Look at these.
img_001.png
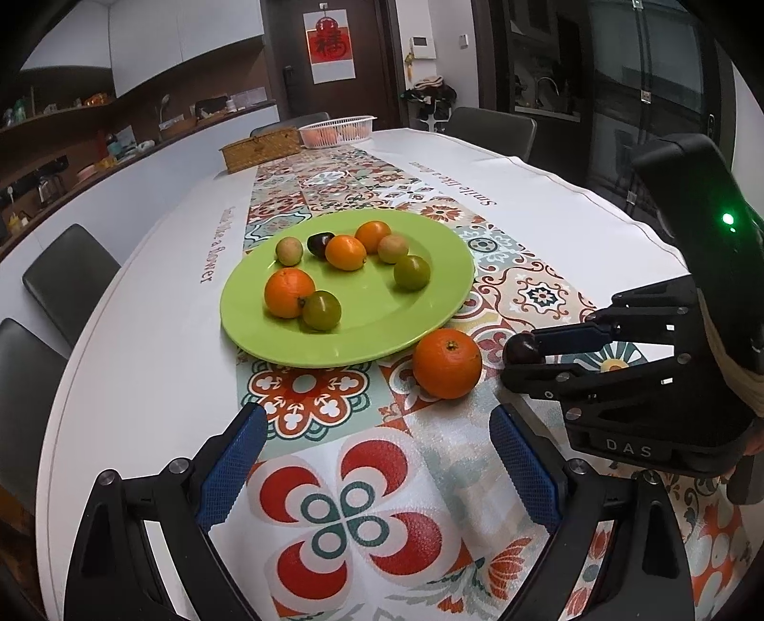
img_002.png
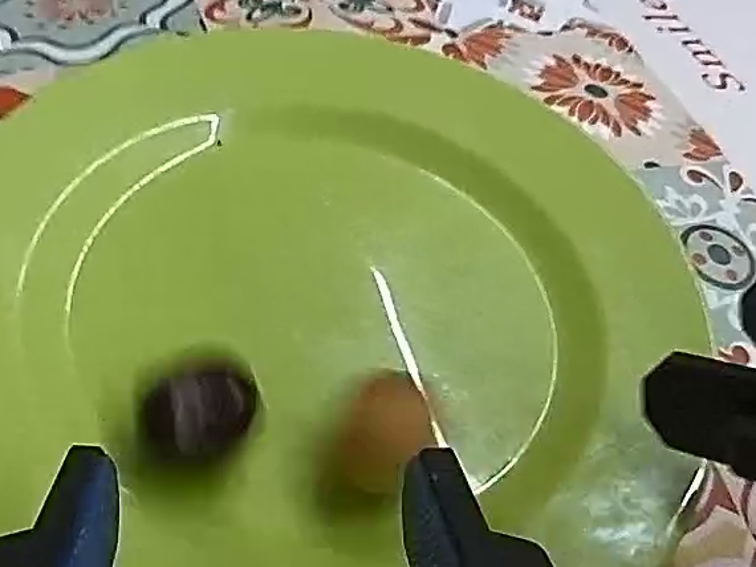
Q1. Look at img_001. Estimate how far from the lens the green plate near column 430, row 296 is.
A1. Roughly 21.0 centimeters.

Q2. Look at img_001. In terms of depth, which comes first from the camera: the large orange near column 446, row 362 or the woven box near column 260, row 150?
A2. The large orange.

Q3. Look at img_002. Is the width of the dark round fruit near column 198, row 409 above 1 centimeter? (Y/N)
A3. Y.

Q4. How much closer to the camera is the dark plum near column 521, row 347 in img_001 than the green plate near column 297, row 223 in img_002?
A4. 8.1 centimeters.

